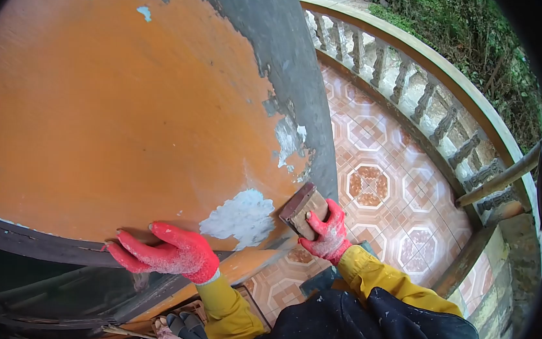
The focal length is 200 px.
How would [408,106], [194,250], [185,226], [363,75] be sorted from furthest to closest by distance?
1. [363,75]
2. [408,106]
3. [185,226]
4. [194,250]

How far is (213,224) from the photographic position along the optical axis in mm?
299

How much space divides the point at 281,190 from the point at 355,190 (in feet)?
3.549

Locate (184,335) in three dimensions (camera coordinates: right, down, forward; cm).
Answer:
(-38.6, 77.7, 62.3)

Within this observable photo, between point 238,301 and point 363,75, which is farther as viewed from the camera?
point 363,75

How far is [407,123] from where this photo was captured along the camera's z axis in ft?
4.060

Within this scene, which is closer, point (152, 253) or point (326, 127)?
point (152, 253)

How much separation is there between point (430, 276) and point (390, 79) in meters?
2.406

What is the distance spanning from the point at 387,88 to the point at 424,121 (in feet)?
1.423

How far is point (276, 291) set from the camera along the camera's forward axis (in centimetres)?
117.9

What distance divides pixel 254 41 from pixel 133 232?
0.778ft

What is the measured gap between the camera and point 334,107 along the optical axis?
155.0 cm

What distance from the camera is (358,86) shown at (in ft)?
5.085

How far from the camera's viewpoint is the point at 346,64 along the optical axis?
156.9cm

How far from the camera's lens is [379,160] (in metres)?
1.302

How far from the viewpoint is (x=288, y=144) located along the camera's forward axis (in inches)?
10.81

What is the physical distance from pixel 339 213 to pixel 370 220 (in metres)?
0.958

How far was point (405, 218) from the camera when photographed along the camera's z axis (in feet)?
3.640

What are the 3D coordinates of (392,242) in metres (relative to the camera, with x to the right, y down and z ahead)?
(0.828, 0.459, 1.078)

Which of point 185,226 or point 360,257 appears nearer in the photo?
point 185,226

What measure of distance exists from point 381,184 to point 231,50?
1.379 m

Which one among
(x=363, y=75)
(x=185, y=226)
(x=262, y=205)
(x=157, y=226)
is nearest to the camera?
(x=157, y=226)

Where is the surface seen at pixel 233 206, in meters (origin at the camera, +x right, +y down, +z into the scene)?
(-0.058, 0.057, 0.298)
